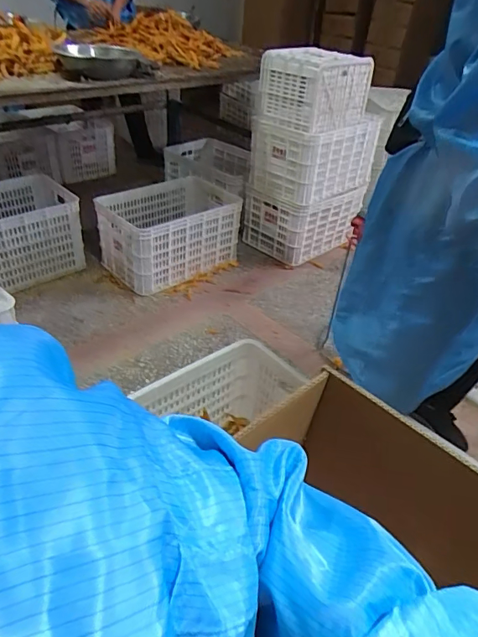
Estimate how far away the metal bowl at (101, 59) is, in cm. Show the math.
Edge pixels: (56, 59), (149, 64)
Actual size: about 29.8 cm
Size in pixels = sqrt((149 - 56)^2 + (64 - 59)^2) = 93 px
Focal length: about 470 px
Depth = focal length * actual size / size in pixels = 470 * 29.8 / 93 = 150.6 cm
